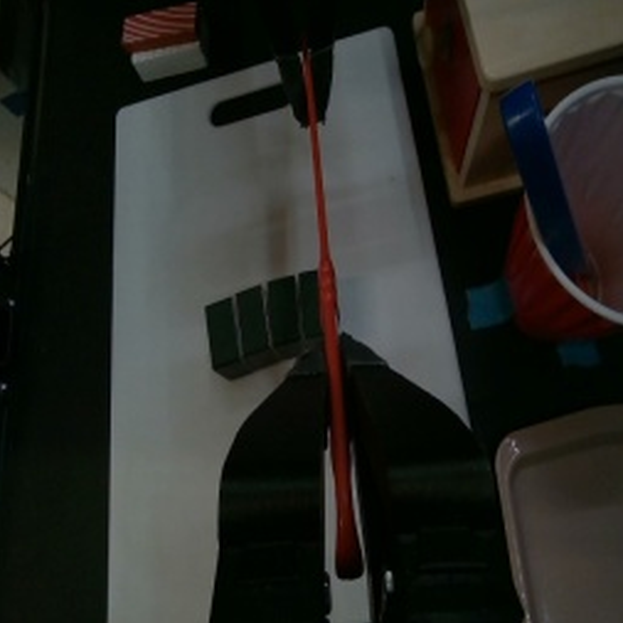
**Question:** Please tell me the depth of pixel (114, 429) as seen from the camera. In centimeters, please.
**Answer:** about 33.0 cm

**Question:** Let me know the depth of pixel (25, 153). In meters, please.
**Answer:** about 0.426 m

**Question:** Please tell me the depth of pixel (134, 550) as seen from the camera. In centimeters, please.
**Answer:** about 30.0 cm

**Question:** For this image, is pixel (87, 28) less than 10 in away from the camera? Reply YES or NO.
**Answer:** NO

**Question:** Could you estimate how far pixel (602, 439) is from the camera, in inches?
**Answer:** about 10.4 in

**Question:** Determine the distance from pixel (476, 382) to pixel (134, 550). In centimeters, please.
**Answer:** about 28.3 cm

